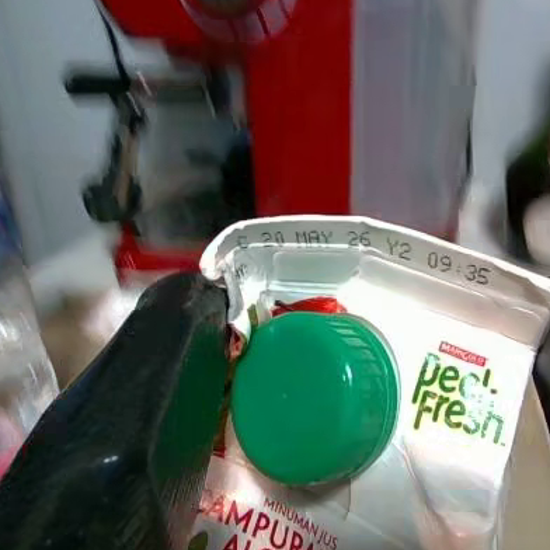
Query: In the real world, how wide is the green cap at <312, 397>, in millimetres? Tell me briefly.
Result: The green cap at <312, 397> is roughly 26 millimetres across.
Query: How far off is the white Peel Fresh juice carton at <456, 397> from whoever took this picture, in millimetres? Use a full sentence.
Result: The white Peel Fresh juice carton at <456, 397> has a depth from the camera of 90 millimetres.
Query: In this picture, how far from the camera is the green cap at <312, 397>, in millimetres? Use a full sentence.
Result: In camera coordinates, the green cap at <312, 397> has a depth of 82 millimetres.
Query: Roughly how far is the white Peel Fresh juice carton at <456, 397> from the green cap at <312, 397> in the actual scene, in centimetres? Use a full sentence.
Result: The real-world distance between the white Peel Fresh juice carton at <456, 397> and the green cap at <312, 397> is approximately 2.4 centimetres.
